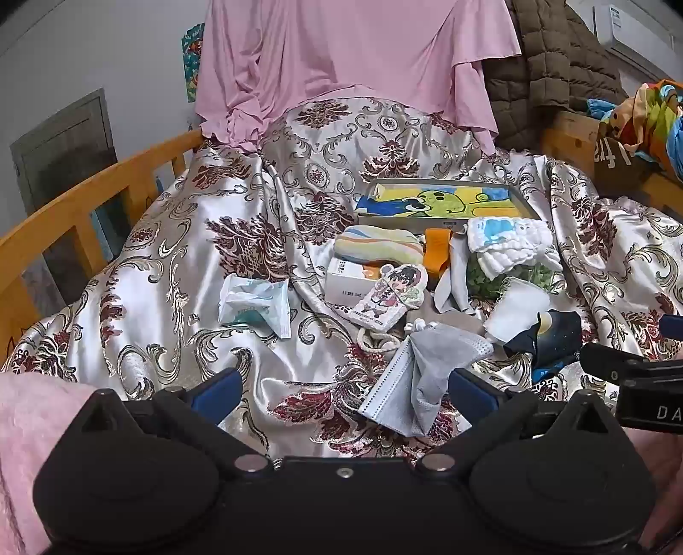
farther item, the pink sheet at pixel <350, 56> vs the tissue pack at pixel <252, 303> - the pink sheet
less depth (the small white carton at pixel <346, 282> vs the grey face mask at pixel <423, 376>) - the grey face mask
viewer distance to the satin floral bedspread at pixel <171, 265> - 0.369 meters
